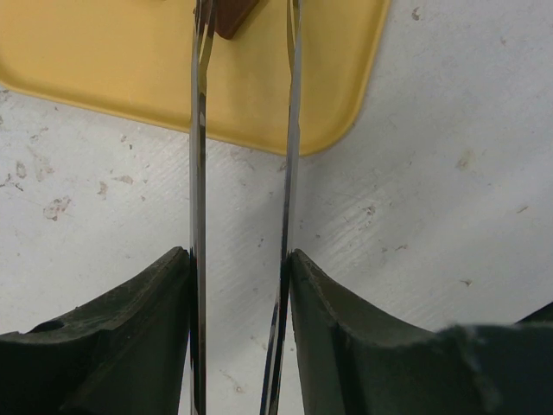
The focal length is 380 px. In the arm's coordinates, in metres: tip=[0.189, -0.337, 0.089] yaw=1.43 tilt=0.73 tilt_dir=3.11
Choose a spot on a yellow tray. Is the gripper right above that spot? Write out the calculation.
Yellow tray: at (93, 55)
Going straight down, the gripper lands at: (256, 220)
Offset right in the image ≈ -0.093 m
Offset up in the image ≈ 0.095 m
Image right, in the arm's axes = (cos(yaw), sin(yaw)) = (cos(1.43), sin(1.43)) = (0.140, 0.990)
Image up, in the arm's axes = (-sin(yaw), cos(yaw)) = (-0.990, 0.140)
Move = offset right × image right + offset up × image up = -0.093 × (0.140, 0.990) + 0.095 × (-0.990, 0.140) = (-0.107, -0.079) m
New position = tip + move = (0.189, -0.337) + (-0.107, -0.079) = (0.082, -0.416) m
Distance to move = √((-0.107)² + (-0.079)²) = 0.133 m
Lined up (within 0.02 m)? 0.133 ≥ 0.02, so no
